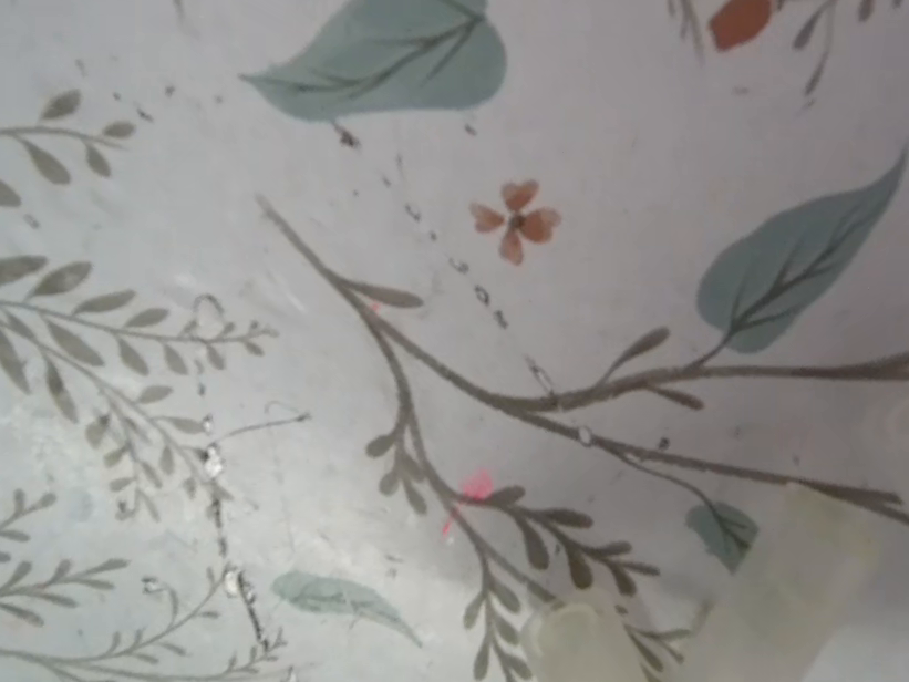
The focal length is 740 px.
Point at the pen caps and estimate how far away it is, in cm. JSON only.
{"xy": [782, 623], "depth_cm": 12.1}
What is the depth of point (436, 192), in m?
0.105
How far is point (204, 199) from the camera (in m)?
0.106
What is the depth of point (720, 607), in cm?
12.1
